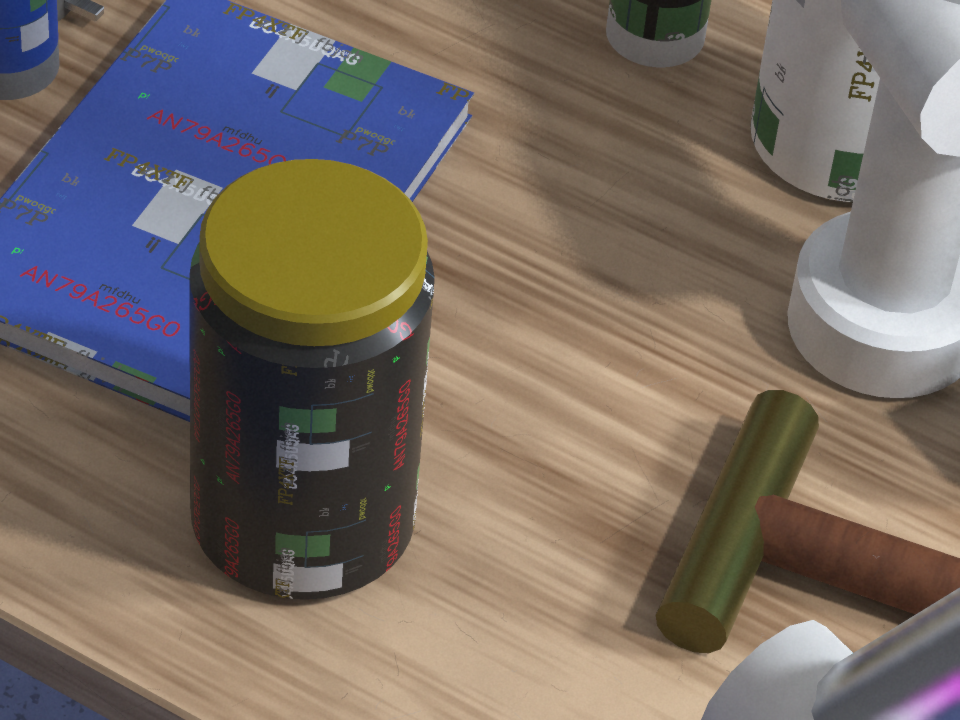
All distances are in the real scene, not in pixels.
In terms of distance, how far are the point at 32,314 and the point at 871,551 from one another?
0.330 meters

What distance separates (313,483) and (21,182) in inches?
9.31

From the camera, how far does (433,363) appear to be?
4.010 ft

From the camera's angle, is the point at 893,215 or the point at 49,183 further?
the point at 49,183

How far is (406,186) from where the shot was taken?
1.266m

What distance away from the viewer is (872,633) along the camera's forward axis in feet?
3.770

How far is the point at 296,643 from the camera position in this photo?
1.129m

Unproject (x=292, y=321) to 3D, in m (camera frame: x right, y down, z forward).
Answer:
(-0.061, -0.013, 1.030)

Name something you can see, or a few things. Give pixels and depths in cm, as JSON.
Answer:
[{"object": "jar", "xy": [308, 377], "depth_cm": 104.5}]

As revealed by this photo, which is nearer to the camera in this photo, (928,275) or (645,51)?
(928,275)

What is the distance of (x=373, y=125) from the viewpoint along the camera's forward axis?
1.288m

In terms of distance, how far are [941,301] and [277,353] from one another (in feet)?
0.980

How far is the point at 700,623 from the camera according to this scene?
1125mm

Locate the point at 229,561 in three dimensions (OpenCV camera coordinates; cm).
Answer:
(-9.0, 7.2, 113.2)

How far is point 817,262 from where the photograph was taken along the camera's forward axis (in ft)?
4.013

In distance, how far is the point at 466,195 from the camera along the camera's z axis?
128.4cm

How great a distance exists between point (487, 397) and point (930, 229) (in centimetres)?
18.0

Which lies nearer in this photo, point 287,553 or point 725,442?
point 287,553
